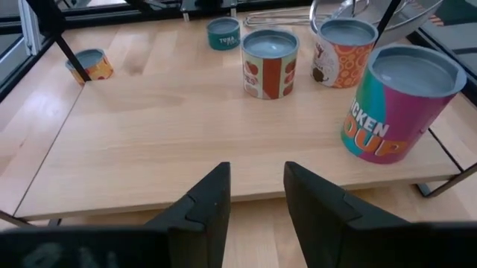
In the picture, would the green-and-red labelled can located at (270, 45) be moved right or left to get to the tall chicken soup can located at (414, 79)?
right
Would moving the gripper ahead by 10cm leave its fingertips short of the green-and-red labelled can located at (270, 45)?
yes
Is the green-and-red labelled can located at (270, 45) closer to the camera than the tall chicken soup can located at (414, 79)? Answer closer if so, farther if not.
farther
